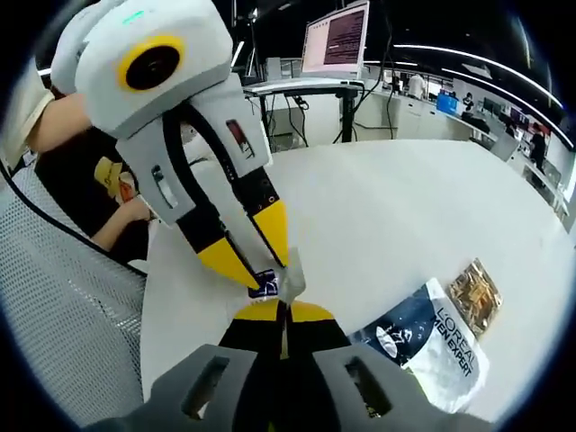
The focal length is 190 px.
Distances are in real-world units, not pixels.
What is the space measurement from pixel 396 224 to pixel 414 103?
268.0 centimetres

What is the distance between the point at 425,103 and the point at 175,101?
9.559 feet

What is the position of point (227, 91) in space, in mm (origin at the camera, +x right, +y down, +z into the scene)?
(-34, -73, 89)

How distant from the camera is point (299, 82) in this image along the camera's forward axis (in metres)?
0.321

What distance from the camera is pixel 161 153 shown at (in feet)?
0.273

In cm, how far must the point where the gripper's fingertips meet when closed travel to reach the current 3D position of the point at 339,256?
4.6

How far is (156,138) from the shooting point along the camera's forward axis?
8.0 centimetres

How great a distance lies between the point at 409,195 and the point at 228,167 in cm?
21.7

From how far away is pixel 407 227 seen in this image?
0.543 feet

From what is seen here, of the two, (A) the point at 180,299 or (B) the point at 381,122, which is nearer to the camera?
(A) the point at 180,299

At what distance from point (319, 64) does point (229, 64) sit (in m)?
0.547

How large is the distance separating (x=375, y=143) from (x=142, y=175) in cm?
40.9

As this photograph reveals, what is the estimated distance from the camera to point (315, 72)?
1.525 feet

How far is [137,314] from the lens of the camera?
0.113 metres

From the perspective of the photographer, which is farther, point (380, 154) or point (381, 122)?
point (381, 122)

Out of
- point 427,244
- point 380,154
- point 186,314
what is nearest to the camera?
point 186,314

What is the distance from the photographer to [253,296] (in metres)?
0.126

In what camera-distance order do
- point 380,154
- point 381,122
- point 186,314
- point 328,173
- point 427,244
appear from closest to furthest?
point 186,314 < point 427,244 < point 328,173 < point 380,154 < point 381,122

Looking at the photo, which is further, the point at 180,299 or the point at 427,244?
the point at 427,244

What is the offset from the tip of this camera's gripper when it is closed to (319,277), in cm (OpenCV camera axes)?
(1.4, -1.0, 0.8)

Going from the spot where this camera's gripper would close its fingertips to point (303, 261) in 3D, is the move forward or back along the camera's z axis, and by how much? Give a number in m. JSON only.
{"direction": "forward", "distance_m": 0.021}

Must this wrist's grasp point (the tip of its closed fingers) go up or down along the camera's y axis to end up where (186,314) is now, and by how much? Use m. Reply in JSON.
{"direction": "down", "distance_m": 0.018}

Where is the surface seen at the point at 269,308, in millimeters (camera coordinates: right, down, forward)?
(-9, 50, 96)

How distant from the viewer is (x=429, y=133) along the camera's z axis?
168.6 cm

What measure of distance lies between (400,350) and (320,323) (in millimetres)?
65

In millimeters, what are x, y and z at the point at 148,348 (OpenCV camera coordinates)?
(-102, 99, 88)

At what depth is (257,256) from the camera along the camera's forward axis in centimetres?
15.6
